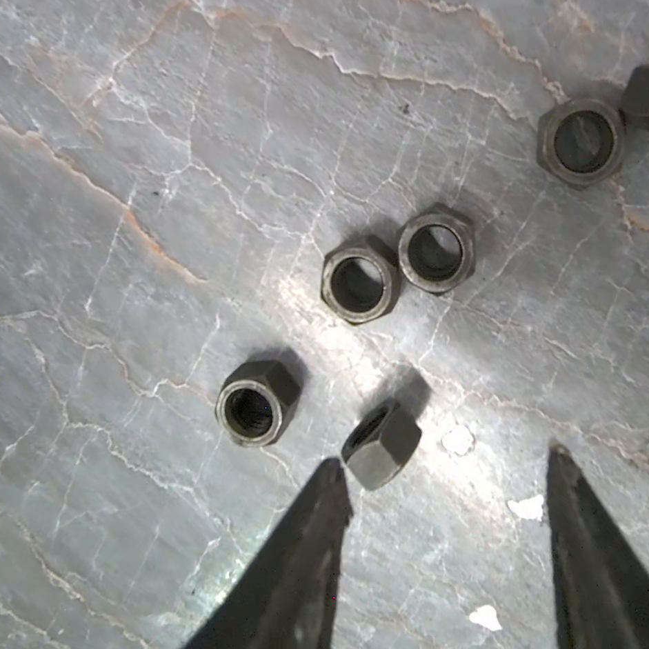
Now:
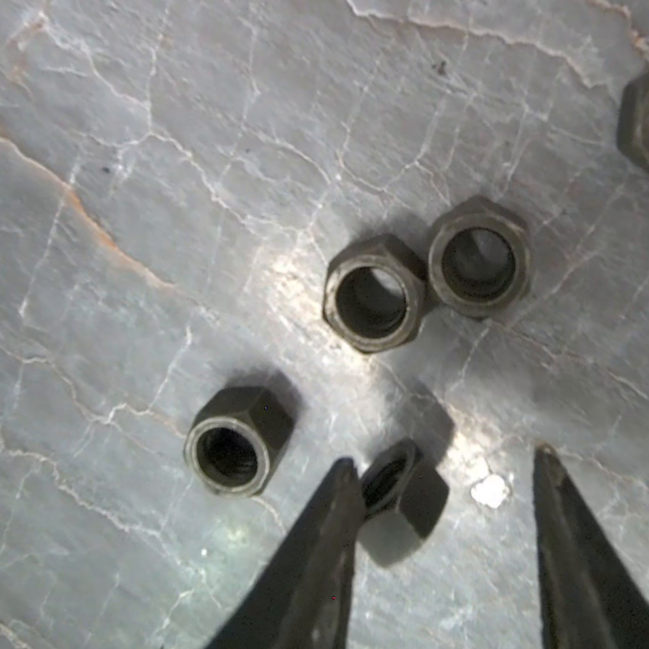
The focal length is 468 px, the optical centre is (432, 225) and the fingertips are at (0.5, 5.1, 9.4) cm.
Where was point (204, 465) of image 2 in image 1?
[230, 420]
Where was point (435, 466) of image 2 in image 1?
[413, 419]
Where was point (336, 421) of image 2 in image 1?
[334, 386]
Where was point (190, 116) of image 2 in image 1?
[219, 151]
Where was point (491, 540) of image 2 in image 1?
[460, 482]
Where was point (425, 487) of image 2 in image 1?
[401, 425]
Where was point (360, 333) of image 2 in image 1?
[349, 308]
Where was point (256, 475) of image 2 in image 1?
[271, 427]
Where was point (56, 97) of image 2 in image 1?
[119, 140]
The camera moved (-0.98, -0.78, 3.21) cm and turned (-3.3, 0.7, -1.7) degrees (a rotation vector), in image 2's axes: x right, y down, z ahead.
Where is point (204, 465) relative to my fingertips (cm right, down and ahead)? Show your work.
Same point in image 1: (230, 420)
Lens distortion: small
Without the rotation = (230, 420) rotated by (3.3, -0.7, 1.7) degrees = (222, 384)
Shift in y = 384 - 465 = -81 px
Pixels from centre = 384 - 225 = 159 px
Depth = (focal length * move down - pixels from centre * move ahead) / shift = (468 * (-0.78) - 159 * 3.21) / (-81) = (-365.04 - 510.39) / (-81) = -875.43 / (-81) = 10.8 cm
Right of the camera ≈ -5.3 cm
Down from the camera ≈ 5.2 cm
Offset = (right, down, depth) - fingertips = (-5.3, 5.2, 10.8) - (0.5, 5.1, 9.4) = (-5.8, 0.1, 1.4) cm
Between the fingers? no
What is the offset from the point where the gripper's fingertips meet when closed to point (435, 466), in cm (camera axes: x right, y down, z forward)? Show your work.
Same point in image 1: (413, 419)
Lens distortion: small
Without the rotation = (413, 419) rotated by (3.3, -0.7, 1.7) degrees = (403, 388)
Shift in y = 388 - 466 = -78 px
Pixels from centre = 388 - 225 = 163 px
Depth = (focal length * move down - pixels from centre * move ahead) / shift = (468 * (-0.78) - 163 * 3.21) / (-78) = (-365.04 - 523.23) / (-78) = -888.27 / (-78) = 11.4 cm
Right of the camera ≈ 0.1 cm
Down from the camera ≈ 5.5 cm
Offset = (right, down, depth) - fingertips = (0.1, 5.5, 11.4) - (0.5, 5.1, 9.4) = (-0.4, 0.4, 2.0) cm
Between the fingers? no
